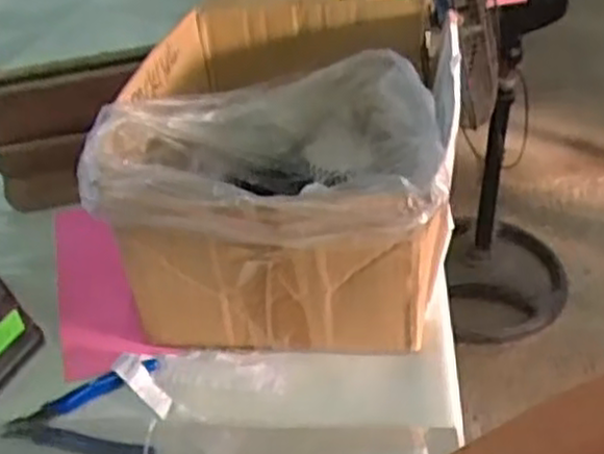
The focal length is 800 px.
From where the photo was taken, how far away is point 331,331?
0.61 meters

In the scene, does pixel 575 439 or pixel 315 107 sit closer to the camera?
pixel 575 439

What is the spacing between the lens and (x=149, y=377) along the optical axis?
24.30 inches

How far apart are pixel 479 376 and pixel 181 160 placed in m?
1.04

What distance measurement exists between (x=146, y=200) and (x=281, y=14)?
289mm

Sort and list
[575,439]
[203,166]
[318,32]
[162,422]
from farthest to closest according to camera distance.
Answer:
[318,32] → [203,166] → [162,422] → [575,439]

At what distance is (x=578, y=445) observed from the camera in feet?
1.22

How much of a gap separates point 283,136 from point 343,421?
0.28 m

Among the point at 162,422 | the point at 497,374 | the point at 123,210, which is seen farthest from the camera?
the point at 497,374

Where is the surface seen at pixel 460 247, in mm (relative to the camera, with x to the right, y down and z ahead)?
(338, 43, 1682)

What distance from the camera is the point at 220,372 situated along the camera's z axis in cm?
62.7

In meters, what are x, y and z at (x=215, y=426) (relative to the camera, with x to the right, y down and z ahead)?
(-0.065, 0.150, 0.593)

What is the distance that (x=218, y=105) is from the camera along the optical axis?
26.61 inches

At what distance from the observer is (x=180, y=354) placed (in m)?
0.64

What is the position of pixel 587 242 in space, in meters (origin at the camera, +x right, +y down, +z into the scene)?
(0.628, 0.033, 1.730)

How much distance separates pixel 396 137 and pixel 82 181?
0.24 m

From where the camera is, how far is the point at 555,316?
1623 mm

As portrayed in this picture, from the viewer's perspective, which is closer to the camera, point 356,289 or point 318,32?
point 356,289

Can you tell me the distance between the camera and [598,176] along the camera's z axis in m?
1.92

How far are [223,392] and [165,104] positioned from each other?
234 mm

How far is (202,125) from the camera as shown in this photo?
0.66m

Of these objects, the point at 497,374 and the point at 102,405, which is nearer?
the point at 102,405

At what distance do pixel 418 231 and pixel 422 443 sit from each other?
0.17 metres
